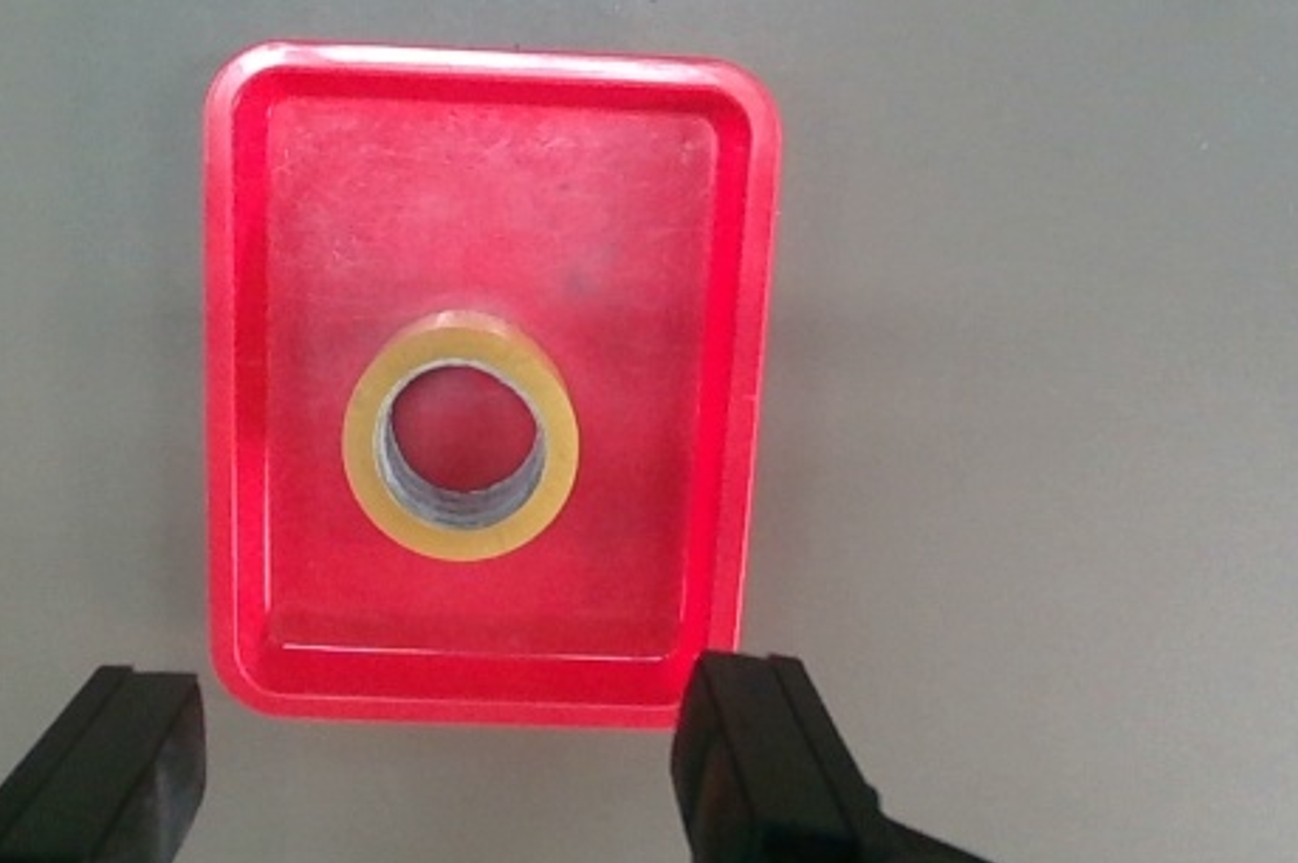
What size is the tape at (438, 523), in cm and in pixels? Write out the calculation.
Actual size ~ 11.7 cm
Opposite edges: (459, 311), (459, 559)
Size in pixels = 559 - 311 = 248 px
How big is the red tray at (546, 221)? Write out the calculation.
Actual size ~ 32.9 cm
Opposite edges: (468, 719), (495, 52)
Size in pixels = sqrt((495 - 468)**2 + (719 - 52)**2) = 668 px
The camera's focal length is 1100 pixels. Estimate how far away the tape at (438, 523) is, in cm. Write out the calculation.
Distance from the camera = focal length * actual size / size in pixels = 1100 * 11.7 / 248 = 51.9 cm
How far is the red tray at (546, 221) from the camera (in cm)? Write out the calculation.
Distance from the camera = focal length * actual size / size in pixels = 1100 * 32.9 / 668 = 54.2 cm
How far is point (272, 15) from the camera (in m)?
0.519
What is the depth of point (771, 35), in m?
0.522
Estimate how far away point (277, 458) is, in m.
0.558
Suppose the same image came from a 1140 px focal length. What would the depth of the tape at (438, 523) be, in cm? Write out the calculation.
Distance from the camera = focal length * actual size / size in pixels = 1140 * 11.7 / 248 = 53.8 cm
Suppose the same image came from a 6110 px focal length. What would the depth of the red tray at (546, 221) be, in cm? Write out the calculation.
Distance from the camera = focal length * actual size / size in pixels = 6110 * 32.9 / 668 = 300.9 cm
